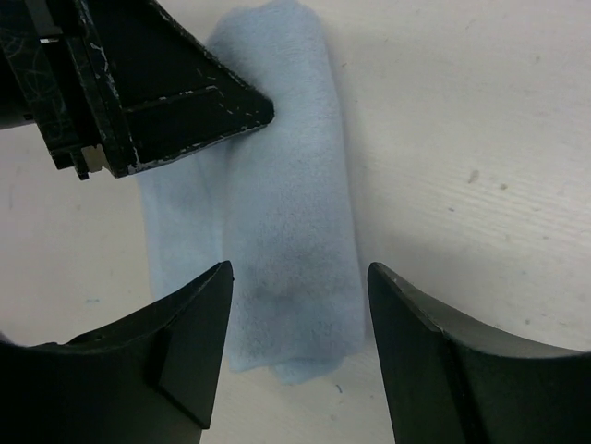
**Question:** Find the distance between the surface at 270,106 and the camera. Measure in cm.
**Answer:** 18.4 centimeters

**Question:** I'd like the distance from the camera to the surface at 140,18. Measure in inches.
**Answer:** 5.3 inches

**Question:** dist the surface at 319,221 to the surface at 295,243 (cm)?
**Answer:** 1.6 centimeters

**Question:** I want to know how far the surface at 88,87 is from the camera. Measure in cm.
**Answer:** 12.0 centimeters

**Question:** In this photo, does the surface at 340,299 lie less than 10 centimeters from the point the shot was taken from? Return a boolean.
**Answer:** false

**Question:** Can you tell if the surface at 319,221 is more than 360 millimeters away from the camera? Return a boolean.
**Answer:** false

